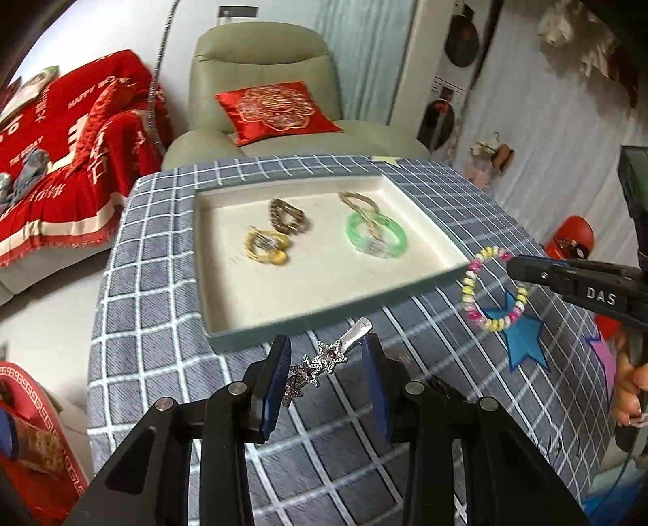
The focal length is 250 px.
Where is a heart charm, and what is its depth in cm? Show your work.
Pixel: (264, 245)
Edge pixels: (244, 242), (284, 250)
Size in pixels = sqrt((284 - 244)**2 + (250 - 242)**2) = 41 px
Physical size ~ 4.4 cm
Distance = focal length * physical size / size in pixels = 250 * 4.4 / 41 = 26.8 cm
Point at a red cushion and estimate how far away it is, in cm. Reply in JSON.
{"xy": [275, 110], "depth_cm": 77.6}
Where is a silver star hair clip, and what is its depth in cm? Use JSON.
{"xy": [331, 355], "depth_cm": 12.3}
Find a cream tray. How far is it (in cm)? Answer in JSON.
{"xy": [250, 302], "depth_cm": 21.6}
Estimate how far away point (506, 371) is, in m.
0.204
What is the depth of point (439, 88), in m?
1.358
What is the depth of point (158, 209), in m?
0.285
